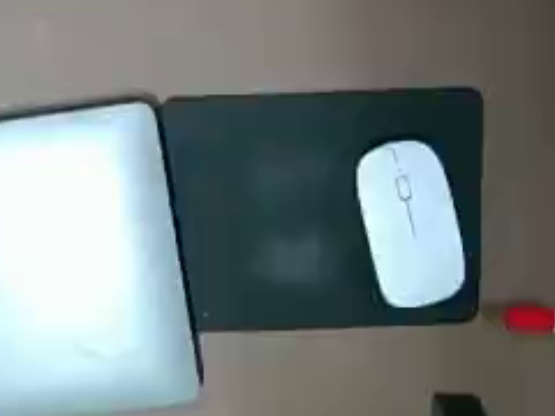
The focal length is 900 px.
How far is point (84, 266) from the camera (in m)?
0.593
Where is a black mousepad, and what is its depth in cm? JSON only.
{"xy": [276, 253], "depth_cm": 59.8}
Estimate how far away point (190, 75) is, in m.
0.577
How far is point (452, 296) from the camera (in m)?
0.604
